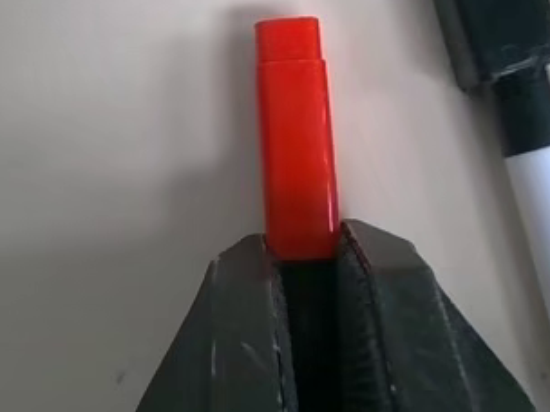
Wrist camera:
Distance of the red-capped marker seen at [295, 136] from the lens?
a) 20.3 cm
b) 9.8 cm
b) 9.8 cm
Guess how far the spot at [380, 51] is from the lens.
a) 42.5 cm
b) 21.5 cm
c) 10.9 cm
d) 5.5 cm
c) 10.9 cm
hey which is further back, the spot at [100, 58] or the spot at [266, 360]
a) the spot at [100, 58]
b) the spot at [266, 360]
a) the spot at [100, 58]
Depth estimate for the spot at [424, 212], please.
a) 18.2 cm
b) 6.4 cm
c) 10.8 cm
c) 10.8 cm
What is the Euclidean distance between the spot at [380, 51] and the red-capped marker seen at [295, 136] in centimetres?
2.2 cm
